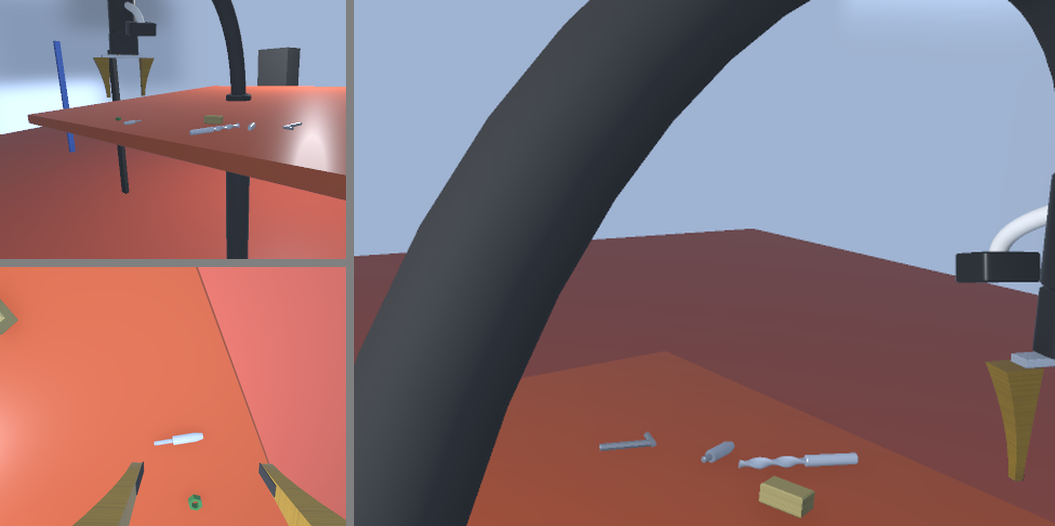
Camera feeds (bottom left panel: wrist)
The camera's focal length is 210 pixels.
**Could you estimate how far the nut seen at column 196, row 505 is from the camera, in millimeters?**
217 millimeters.

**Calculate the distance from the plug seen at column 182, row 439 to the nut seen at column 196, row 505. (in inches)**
3.1 inches.

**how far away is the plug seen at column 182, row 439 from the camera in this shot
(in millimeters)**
194 millimeters.

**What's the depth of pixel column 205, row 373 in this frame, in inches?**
7.4 inches.

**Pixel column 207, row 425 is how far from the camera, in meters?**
0.200 meters.

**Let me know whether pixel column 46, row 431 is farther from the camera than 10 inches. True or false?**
False.

